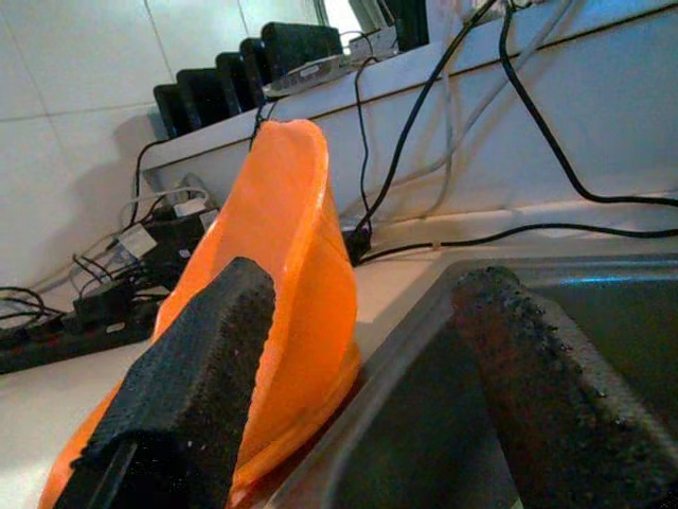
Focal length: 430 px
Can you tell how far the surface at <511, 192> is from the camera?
492 millimeters.

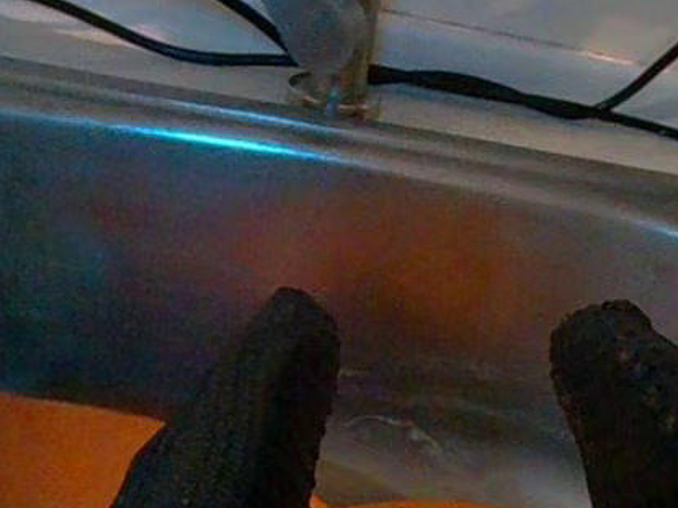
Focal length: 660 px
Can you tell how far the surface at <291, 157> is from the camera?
288 millimeters.

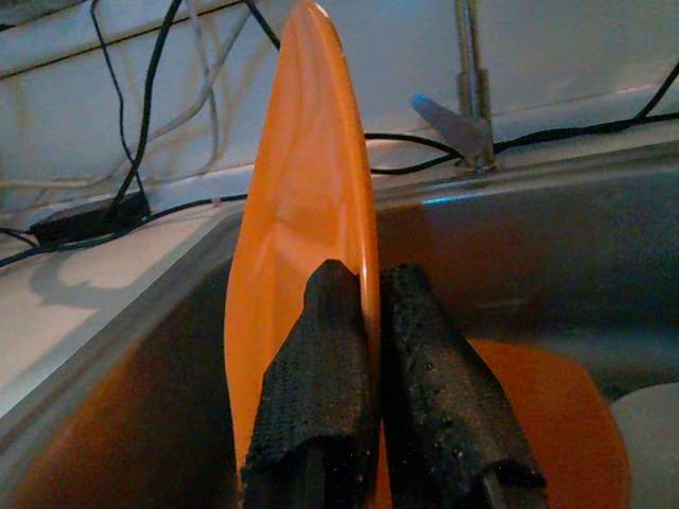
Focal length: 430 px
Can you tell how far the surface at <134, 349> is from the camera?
278 millimeters.

